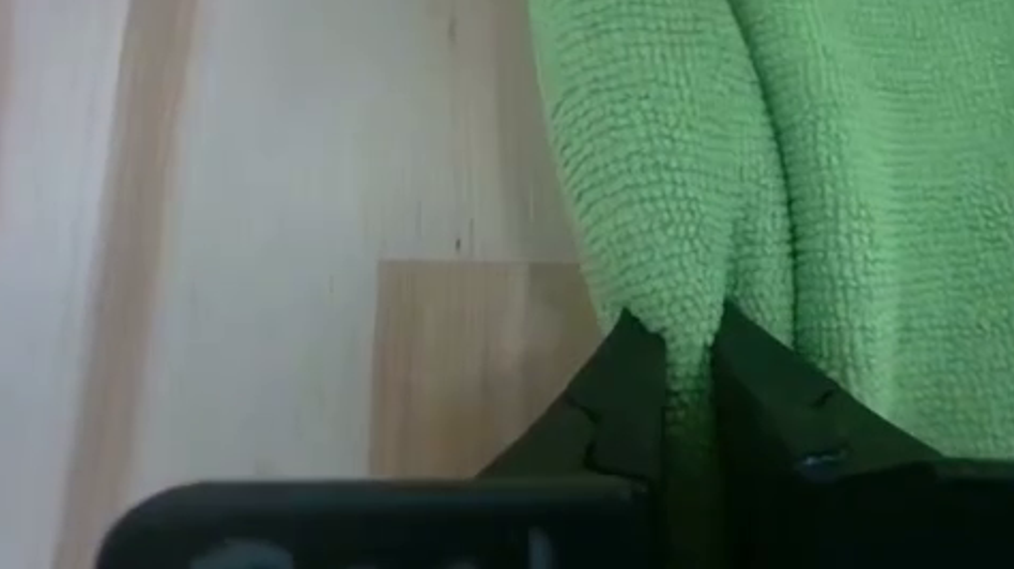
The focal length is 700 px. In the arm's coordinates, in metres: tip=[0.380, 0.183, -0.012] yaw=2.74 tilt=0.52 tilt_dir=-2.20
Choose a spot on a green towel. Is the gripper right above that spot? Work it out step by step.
Green towel: pixel (876, 80)
Where the gripper would land: (664, 330)
Offset right in the image ≈ 0.036 m
Offset up in the image ≈ 0.041 m
Image right, in the arm's axes = (cos(yaw), sin(yaw)) = (cos(2.74), sin(2.74)) = (-0.920, 0.391)
Image up, in the arm's axes = (-sin(yaw), cos(yaw)) = (-0.391, -0.920)
Move = offset right · image right + offset up · image up = 0.036 · (-0.920, 0.391) + 0.041 · (-0.391, -0.920) = (-0.049, -0.024) m
Goal = tip + move = (0.380, 0.183) + (-0.049, -0.024) = (0.331, 0.159) m
Distance to move = √((-0.049)² + (-0.024)²) = 0.055 m
Lined up (within 0.02 m)? 0.055 ≥ 0.02, so no
